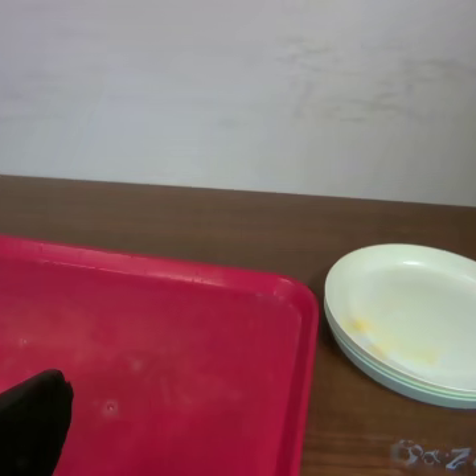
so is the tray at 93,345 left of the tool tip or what yes
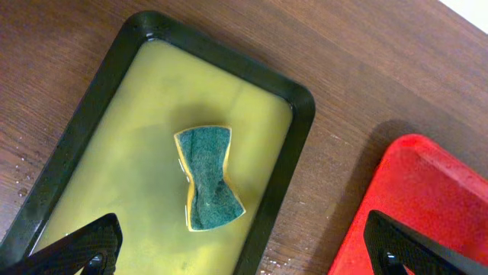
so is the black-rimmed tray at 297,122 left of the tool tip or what no
